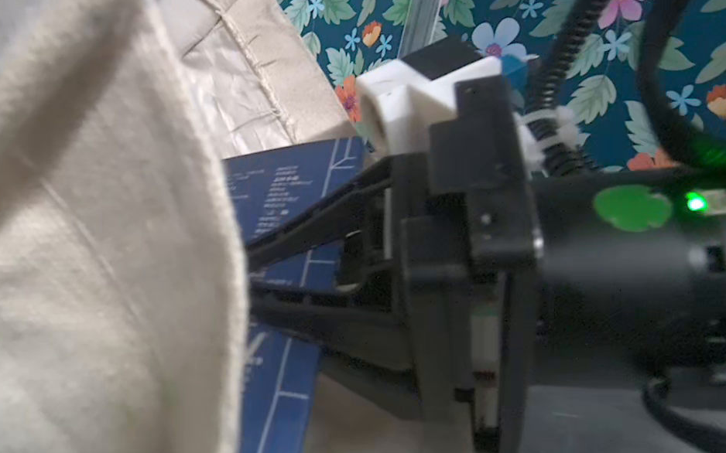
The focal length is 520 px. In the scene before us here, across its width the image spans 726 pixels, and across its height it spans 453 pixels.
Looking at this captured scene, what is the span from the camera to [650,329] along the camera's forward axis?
14.8 cm

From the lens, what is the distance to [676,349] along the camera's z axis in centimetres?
14.9

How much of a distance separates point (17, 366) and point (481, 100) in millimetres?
128

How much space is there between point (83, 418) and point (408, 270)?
0.07 metres

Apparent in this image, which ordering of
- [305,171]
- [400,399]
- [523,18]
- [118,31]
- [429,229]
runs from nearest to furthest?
1. [118,31]
2. [429,229]
3. [400,399]
4. [305,171]
5. [523,18]

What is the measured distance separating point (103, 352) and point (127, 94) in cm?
4.3

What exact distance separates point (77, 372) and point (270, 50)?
24.3cm

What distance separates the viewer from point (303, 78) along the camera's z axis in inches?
12.08

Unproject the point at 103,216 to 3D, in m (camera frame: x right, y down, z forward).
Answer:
(-0.040, -0.001, 0.072)

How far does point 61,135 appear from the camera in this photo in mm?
67

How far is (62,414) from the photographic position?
81mm

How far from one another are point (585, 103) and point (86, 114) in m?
0.75

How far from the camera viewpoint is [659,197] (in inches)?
6.13

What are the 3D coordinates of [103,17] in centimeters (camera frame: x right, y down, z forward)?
(-3.2, -2.5, 6.0)

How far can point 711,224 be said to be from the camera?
0.489 ft

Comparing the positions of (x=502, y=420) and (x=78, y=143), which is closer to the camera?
(x=78, y=143)

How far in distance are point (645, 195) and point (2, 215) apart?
14.9 centimetres

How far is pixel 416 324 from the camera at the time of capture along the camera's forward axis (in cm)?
13.4

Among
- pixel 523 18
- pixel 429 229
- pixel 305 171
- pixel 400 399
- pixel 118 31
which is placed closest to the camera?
pixel 118 31

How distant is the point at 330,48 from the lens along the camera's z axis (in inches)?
30.57

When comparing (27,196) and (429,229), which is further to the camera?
(429,229)

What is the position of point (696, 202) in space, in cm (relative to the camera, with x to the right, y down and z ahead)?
(7.4, -0.5, 15.3)

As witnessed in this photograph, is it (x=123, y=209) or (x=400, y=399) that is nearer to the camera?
(x=123, y=209)
